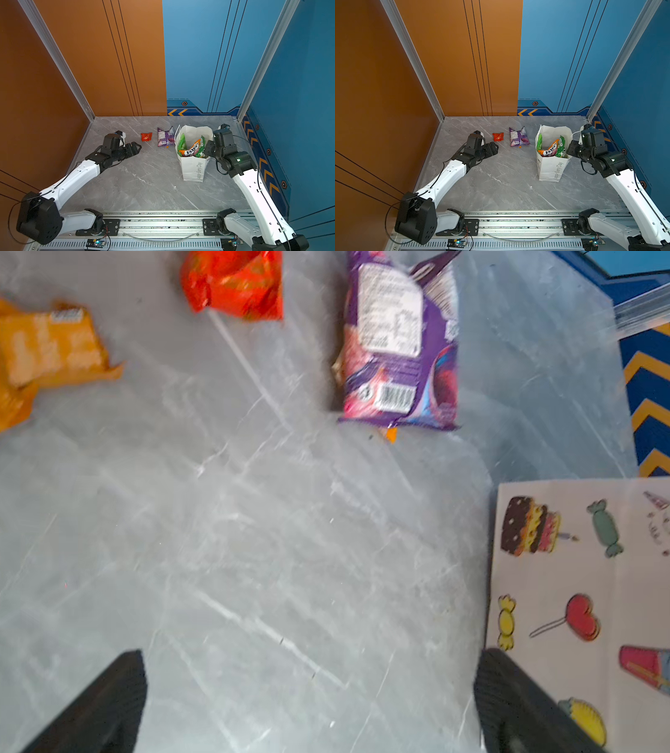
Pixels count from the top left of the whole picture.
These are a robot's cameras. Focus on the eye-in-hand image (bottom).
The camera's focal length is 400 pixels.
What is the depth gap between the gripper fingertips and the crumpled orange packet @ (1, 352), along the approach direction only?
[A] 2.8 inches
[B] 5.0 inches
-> [B] 5.0 inches
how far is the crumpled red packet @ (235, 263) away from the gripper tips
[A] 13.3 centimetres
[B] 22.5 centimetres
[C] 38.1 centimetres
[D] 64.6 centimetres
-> [B] 22.5 centimetres
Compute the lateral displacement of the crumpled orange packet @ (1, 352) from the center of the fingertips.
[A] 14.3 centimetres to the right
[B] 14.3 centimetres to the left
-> [B] 14.3 centimetres to the left
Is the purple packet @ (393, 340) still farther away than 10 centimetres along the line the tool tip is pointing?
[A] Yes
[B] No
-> [A] Yes
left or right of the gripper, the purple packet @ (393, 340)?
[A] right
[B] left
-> [A] right
